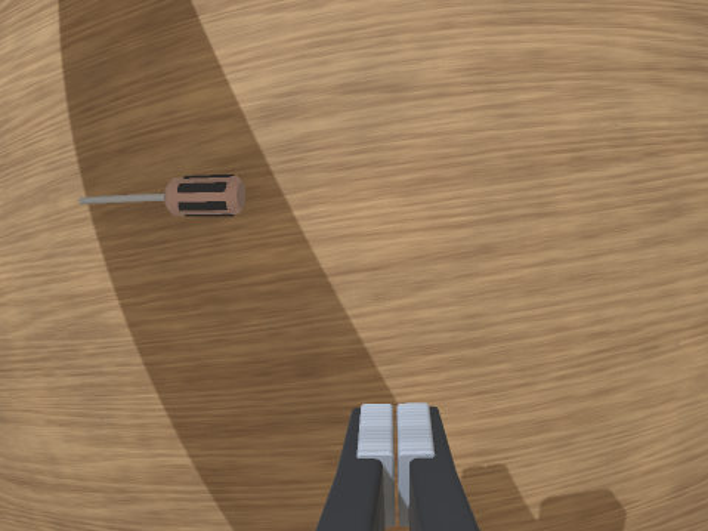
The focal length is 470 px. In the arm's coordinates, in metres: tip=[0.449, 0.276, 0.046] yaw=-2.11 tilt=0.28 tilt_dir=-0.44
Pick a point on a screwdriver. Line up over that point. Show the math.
Screwdriver: pixel (191, 195)
Spot straight below the gripper: (400, 335)
Error right in the picture: about -0.105 m
Error up in the picture: about 0.076 m
Picture right, in the arm's axes = (cos(yaw), sin(yaw)) = (cos(-2.11), sin(-2.11)) = (-0.513, -0.858)
Picture up, in the arm's axes = (-sin(yaw), cos(yaw)) = (0.858, -0.513)
Move = error right * picture right + error up * picture up = -0.105 * (-0.513, -0.858) + 0.076 * (0.858, -0.513) = (0.119, 0.051) m
Goal = tip + move = (0.449, 0.276) + (0.119, 0.051) = (0.568, 0.327) m
Length of the move = sqrt(0.119^2 + 0.051^2) = 0.129 m
Lined up before moving (within 0.02 m)? 0.129 >= 0.02, so no
